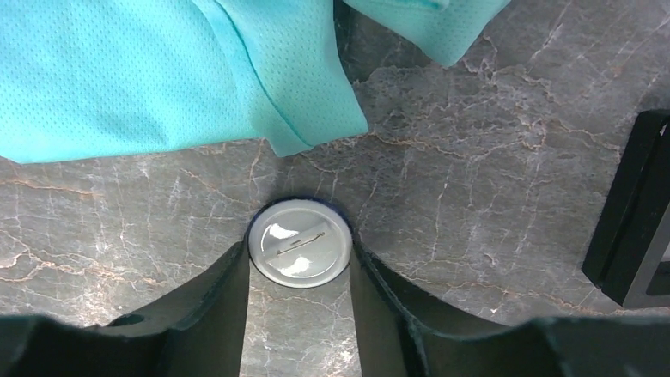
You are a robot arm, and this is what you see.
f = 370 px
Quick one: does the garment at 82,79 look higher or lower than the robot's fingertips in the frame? Higher
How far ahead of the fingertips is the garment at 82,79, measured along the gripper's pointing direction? About 2.1 centimeters
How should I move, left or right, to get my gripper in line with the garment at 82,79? Left
